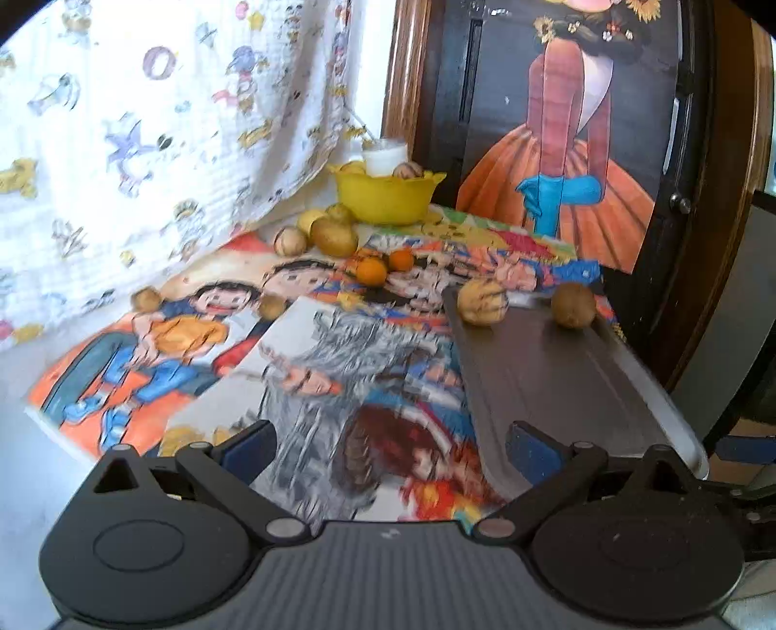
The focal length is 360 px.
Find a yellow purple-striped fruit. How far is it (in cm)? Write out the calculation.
Location: (483, 303)
Endpoints: (457, 302), (508, 302)
Span in the image = 508 - 457 = 51 px
Real span: about 5.1 cm
Depth = focal length * real span / span in the image = 360 * 5.1 / 51 = 36.0 cm
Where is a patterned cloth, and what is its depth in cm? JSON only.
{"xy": [146, 146], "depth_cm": 21.4}
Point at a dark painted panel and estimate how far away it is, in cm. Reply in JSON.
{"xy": [558, 146], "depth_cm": 78.9}
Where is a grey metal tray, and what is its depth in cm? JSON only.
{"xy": [558, 378], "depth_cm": 29.7}
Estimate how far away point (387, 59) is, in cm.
59.3
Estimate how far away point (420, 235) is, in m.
0.603
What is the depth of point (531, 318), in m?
0.387
